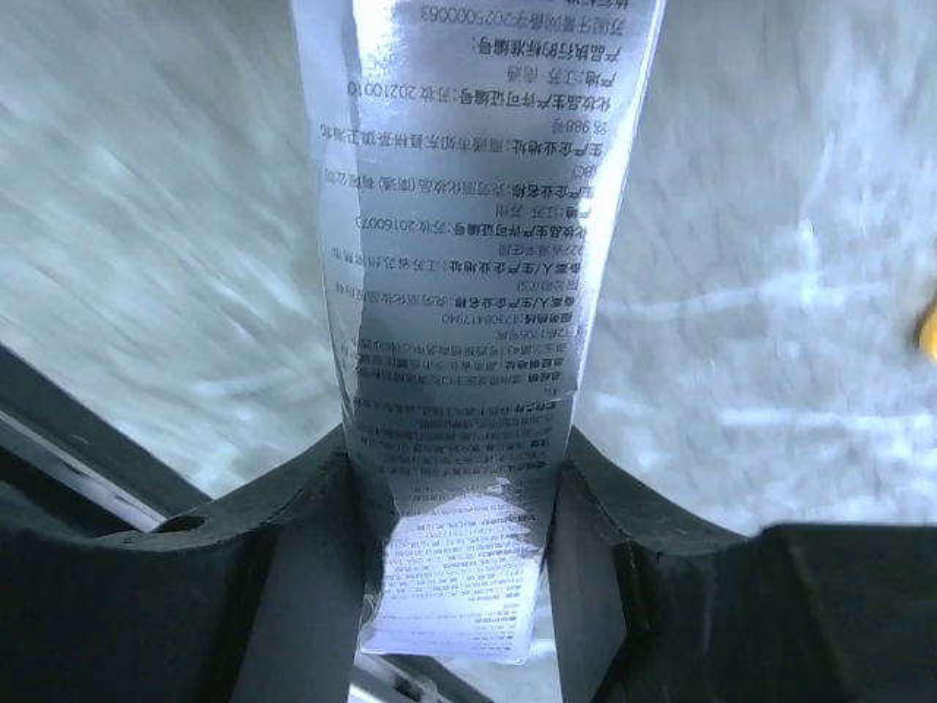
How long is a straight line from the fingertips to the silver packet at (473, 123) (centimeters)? The gap is 9 cm.
